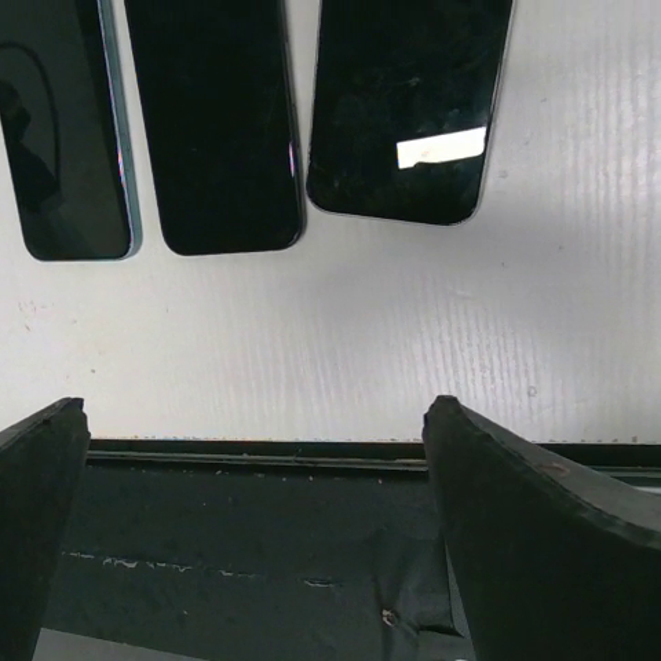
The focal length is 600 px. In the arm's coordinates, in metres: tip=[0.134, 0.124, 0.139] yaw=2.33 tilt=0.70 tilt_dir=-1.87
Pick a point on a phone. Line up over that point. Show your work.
Phone: pixel (211, 58)
Spot straight below the gripper: (370, 300)
Offset right in the picture ≈ -0.071 m
Offset up in the picture ≈ 0.101 m
Picture right, in the arm's axes = (cos(yaw), sin(yaw)) = (cos(2.33), sin(2.33)) = (-0.688, 0.725)
Picture up, in the arm's axes = (-sin(yaw), cos(yaw)) = (-0.725, -0.688)
Move = offset right × picture right + offset up × picture up = -0.071 × (-0.688, 0.725) + 0.101 × (-0.725, -0.688) = (-0.024, -0.121) m
Target = tip + move = (0.134, 0.124) + (-0.024, -0.121) = (0.110, 0.003) m
Length of the move = √((-0.024)² + (-0.121)²) = 0.123 m
Already lined up (within 0.02 m)? 0.123 ≥ 0.02, so no
